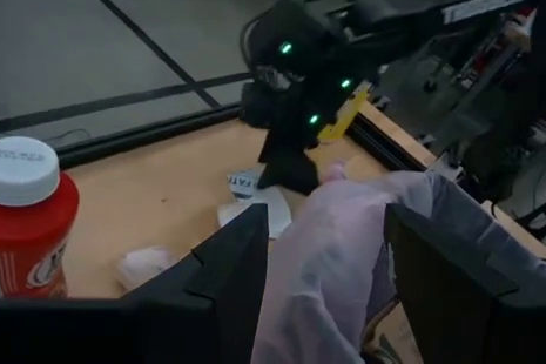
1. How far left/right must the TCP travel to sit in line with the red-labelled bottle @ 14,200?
0.170 metres to the left.
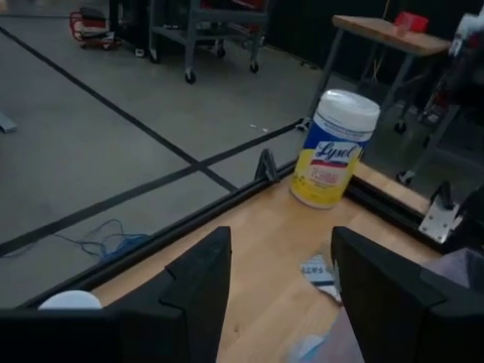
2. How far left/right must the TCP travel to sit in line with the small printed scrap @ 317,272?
0.085 metres to the right.
